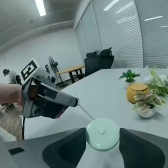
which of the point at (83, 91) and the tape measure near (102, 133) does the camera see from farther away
the point at (83, 91)
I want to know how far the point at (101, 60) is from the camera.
around 1394 mm
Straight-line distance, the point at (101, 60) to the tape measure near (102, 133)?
around 1435 mm
